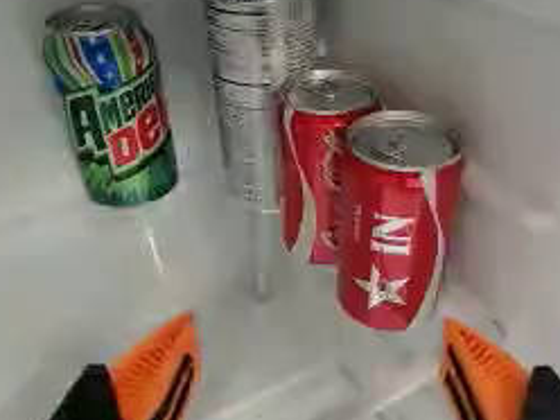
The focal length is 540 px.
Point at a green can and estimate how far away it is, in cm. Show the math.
Pixel: (100, 50)
Opposite edges: (84, 5), (146, 201)
Span in pixels = √((146 − 84)² + (201 − 5)²) = 206 px
True span ≈ 12.6 cm
Depth = focal length × true span ÷ span in pixels = 540 × 12.6 ÷ 206 = 33.0 cm
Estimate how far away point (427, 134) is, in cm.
25.0
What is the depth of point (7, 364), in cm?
41.1
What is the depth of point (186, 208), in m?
0.44
